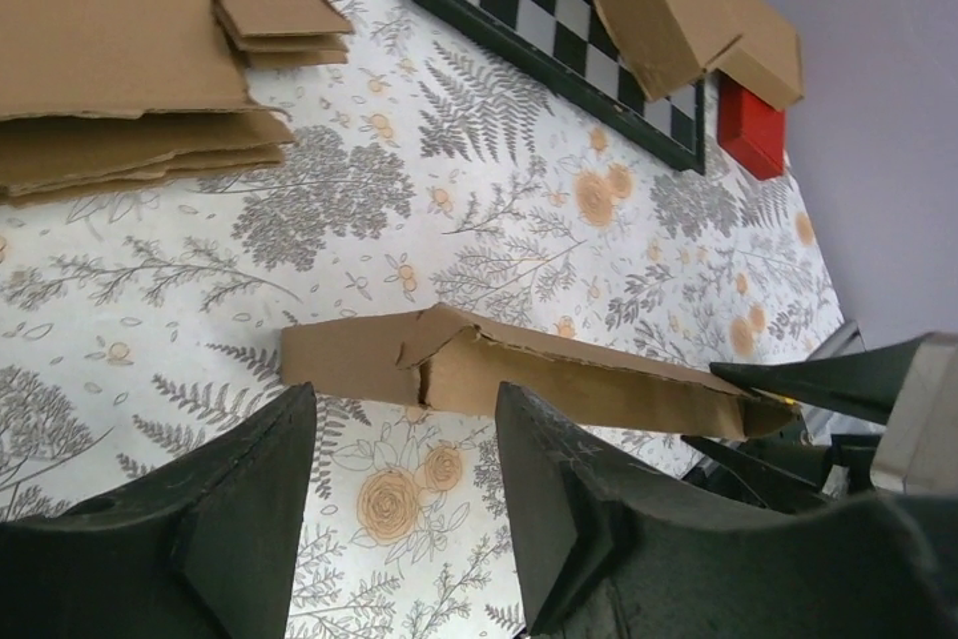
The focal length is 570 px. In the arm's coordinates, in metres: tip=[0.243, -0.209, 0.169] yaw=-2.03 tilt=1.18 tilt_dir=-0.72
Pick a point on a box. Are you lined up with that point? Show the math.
Box: at (430, 358)
Where the gripper would land, going straight down: (236, 425)
Offset right in the picture ≈ 0.021 m
Offset up in the picture ≈ 0.015 m
Picture right, in the arm's axes = (cos(yaw), sin(yaw)) = (cos(-2.03), sin(-2.03)) = (-0.443, -0.896)
Picture up, in the arm's axes = (-sin(yaw), cos(yaw)) = (0.896, -0.443)
Move = offset right × picture right + offset up × picture up = 0.021 × (-0.443, -0.896) + 0.015 × (0.896, -0.443) = (0.004, -0.025) m
Target = tip + move = (0.243, -0.209) + (0.004, -0.025) = (0.247, -0.234) m
Length of the move = √(0.004² + (-0.025)²) = 0.025 m
Lined up (within 0.02 m)? 0.025 ≥ 0.02, so no
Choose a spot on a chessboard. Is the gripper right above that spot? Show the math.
Chessboard: at (543, 33)
Where the gripper would land, going straight down: (236, 425)
Offset right in the picture ≈ 0.197 m
Offset up in the picture ≈ 0.293 m
Picture right, in the arm's axes = (cos(yaw), sin(yaw)) = (cos(-2.03), sin(-2.03)) = (-0.443, -0.896)
Picture up, in the arm's axes = (-sin(yaw), cos(yaw)) = (0.896, -0.443)
Move = offset right × picture right + offset up × picture up = 0.197 × (-0.443, -0.896) + 0.293 × (0.896, -0.443) = (0.175, -0.306) m
Target = tip + move = (0.243, -0.209) + (0.175, -0.306) = (0.418, -0.515) m
Length of the move = √(0.175² + (-0.306)²) = 0.353 m
Lined up (within 0.02 m)? 0.353 ≥ 0.02, so no
